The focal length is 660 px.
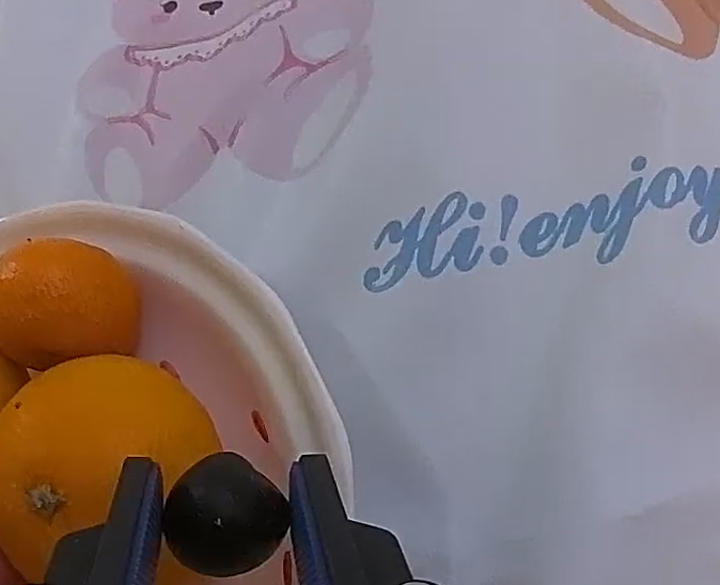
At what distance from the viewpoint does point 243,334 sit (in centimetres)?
16.1

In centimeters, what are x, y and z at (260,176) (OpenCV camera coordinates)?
(-2.8, -3.3, 18.4)

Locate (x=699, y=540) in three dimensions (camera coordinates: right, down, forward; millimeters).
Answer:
(77, 52, 123)

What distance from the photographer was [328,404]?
0.473ft

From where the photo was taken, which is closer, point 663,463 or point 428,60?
point 663,463

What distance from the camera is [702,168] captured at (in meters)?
0.146

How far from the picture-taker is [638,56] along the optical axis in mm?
158

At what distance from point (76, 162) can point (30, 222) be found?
3.4cm

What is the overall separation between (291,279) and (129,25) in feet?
0.408

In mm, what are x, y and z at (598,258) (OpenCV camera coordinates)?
(56, -8, 147)

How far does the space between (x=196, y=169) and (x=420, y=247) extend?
0.249 feet

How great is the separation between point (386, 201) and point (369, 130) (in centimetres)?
2.2

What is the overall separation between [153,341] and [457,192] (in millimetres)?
90

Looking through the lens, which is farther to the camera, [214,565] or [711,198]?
[711,198]

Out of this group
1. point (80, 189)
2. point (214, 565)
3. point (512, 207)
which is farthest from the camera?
point (80, 189)

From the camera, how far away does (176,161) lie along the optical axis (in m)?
0.196

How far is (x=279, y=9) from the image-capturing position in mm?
201

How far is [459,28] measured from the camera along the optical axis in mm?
175

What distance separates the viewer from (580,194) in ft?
0.502

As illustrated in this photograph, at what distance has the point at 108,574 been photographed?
77 mm

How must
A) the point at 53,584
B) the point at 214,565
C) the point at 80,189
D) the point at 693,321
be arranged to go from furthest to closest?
the point at 80,189 > the point at 693,321 > the point at 214,565 > the point at 53,584

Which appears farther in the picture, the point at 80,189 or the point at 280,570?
the point at 80,189

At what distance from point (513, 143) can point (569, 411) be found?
0.067 m
